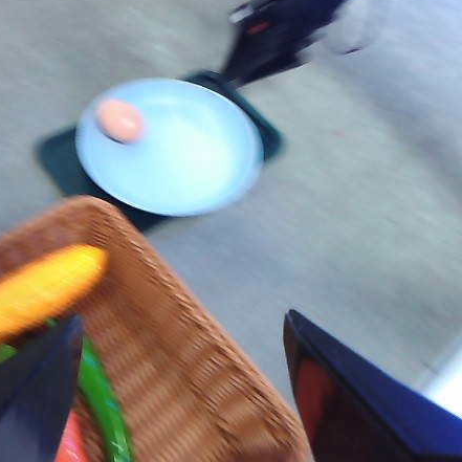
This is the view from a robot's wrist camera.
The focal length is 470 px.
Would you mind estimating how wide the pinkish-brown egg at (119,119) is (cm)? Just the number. 6
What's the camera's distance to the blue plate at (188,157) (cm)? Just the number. 58
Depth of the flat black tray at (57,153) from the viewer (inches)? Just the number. 22
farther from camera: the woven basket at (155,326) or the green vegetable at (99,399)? woven basket
